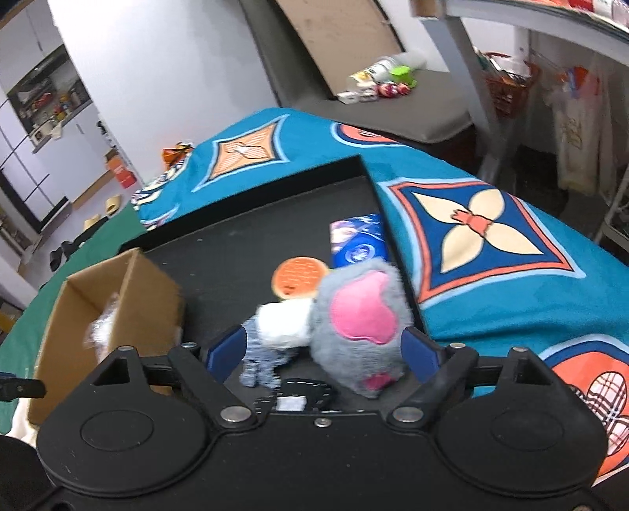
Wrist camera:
Any idea how far the white label at pixel (291, 401) is from the spot at pixel (299, 275)? Round it.

11 centimetres

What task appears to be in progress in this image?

Sorting items between a tray and a box.

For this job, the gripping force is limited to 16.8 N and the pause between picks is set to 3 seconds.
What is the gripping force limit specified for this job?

The gripping force limit is 16.8 N.

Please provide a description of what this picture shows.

A black gripper with blue fingertips is positioned before a black tray of assorted items, including a fuzzy grey and pink object, beside an open cardboard box on patterned blue fabric in a home.

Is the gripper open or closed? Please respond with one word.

Open

Now find how far the blue packet at pixel (358, 240) is from the spot at pixel (362, 326). Round it.

12 centimetres

Distance between the patterned blue cloth at pixel (491, 236) and the surface at (254, 267) please
Round it.

26 centimetres

